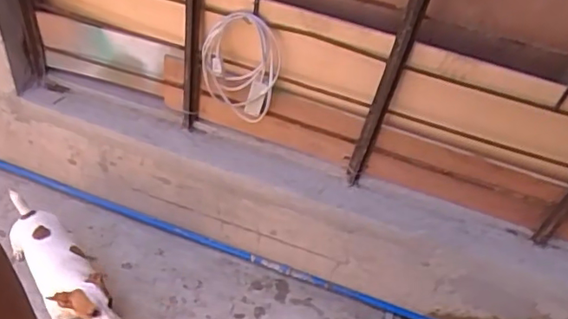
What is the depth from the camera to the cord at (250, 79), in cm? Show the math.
Edge pixels: (244, 10), (244, 120)
Real span parallel to the image plane ≈ 29.4 cm
Span in the image = 120 − 10 = 110 px
Focal length ≈ 560 px
Depth = focal length × real span ÷ span in the image = 560 × 29.4 ÷ 110 = 149.7 cm
